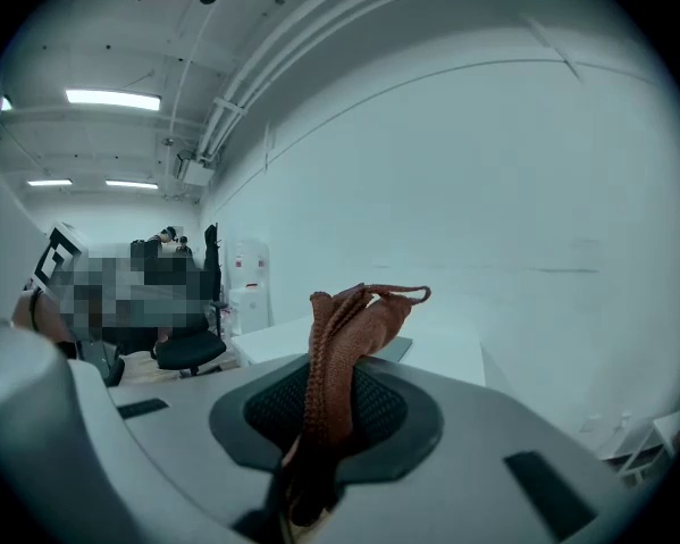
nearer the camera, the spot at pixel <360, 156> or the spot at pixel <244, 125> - the spot at pixel <360, 156>
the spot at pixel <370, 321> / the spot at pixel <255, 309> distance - 64.4 in
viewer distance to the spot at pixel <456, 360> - 19.1 in
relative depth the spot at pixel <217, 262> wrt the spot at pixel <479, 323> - 61.1 in
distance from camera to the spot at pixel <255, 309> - 58.6 in
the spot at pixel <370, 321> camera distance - 3.9 in
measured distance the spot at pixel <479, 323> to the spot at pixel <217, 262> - 111.1 in
